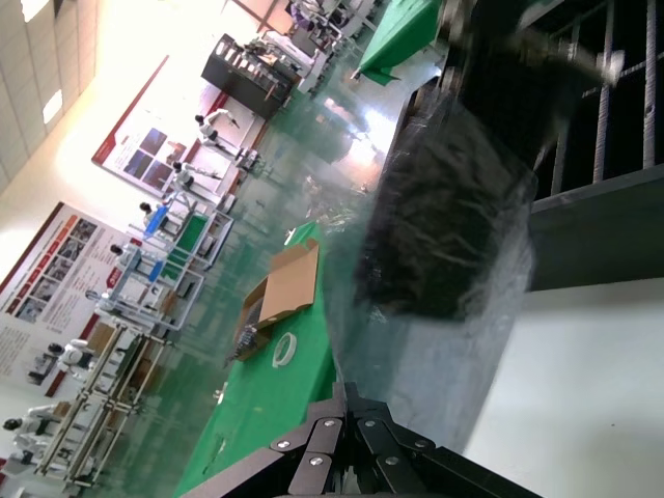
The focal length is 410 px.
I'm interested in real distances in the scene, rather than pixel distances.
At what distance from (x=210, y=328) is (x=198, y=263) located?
1.811m

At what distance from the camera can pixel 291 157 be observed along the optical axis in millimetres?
5895

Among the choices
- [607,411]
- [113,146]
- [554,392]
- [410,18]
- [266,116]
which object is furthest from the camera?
[266,116]

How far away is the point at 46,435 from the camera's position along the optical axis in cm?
585.8

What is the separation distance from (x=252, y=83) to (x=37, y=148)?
3756 mm

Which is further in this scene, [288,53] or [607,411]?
[288,53]

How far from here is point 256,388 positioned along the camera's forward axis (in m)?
1.107

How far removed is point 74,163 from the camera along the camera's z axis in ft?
22.570

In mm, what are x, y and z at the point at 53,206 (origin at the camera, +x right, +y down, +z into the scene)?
(-4599, -669, 6721)

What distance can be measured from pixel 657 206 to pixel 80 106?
8.384 meters

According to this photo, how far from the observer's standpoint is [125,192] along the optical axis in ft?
23.399

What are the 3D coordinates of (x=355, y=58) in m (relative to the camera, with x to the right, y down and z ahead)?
(0.356, -2.574, 5.537)

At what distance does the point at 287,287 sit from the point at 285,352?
20.6 cm

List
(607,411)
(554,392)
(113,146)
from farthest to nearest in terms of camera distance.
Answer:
(113,146), (554,392), (607,411)

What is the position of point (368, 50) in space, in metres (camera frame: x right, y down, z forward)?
(0.190, -0.943, 1.942)

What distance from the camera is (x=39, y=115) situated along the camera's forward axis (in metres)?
6.253

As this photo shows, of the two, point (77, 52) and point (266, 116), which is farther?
point (266, 116)

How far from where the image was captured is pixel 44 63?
5.701 m

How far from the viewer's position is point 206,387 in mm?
4171

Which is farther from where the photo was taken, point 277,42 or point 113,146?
point 113,146

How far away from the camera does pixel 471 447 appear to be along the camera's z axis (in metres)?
0.471

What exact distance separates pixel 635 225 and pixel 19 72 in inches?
274.60

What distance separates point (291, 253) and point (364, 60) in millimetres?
1101
